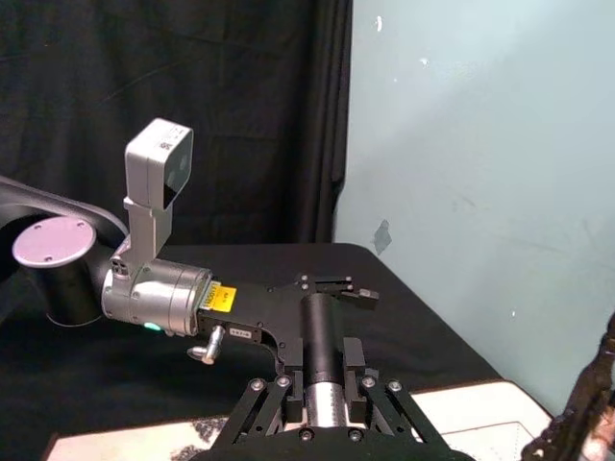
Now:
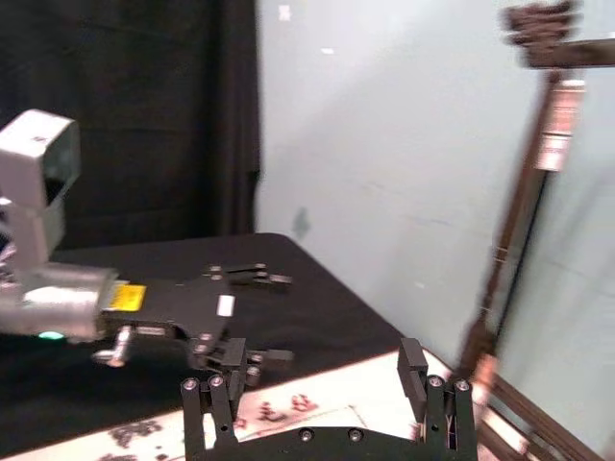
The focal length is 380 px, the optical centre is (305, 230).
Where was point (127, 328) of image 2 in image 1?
[218, 328]
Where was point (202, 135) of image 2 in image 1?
[289, 144]
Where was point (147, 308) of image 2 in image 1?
[238, 311]
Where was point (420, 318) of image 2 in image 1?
[512, 349]
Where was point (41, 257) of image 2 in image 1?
[153, 254]
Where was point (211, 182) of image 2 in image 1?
[294, 190]
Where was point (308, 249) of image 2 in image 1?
[389, 263]
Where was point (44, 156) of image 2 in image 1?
[167, 161]
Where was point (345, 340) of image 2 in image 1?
[426, 363]
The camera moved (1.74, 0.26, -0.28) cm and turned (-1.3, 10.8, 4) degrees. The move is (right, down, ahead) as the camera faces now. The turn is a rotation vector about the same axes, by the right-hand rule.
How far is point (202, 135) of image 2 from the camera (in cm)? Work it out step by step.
In image 1: (289, 144)
Lens distortion: small
Without the rotation = (289, 144) rotated by (1.3, -10.8, -4) degrees = (209, 136)
Parallax in x = 209 - 202 = 7 px, too small to triangulate
Depth by eye ≈ 88.9 cm
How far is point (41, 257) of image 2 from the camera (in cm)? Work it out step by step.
In image 1: (153, 254)
Lens distortion: small
Without the rotation = (153, 254) rotated by (1.3, -10.8, -4) degrees = (64, 262)
Parallax in x = 64 - 41 = 23 px
Pixels from centre = 64 - 305 = -241 px
Depth = (focal length * move right - pixels from centre * move ahead) / parallax = (380 * 1.74 - (-241) * (-0.28)) / 23 = (661.2 - 67.48) / 23 = 593.72 / 23 = 25.8 cm
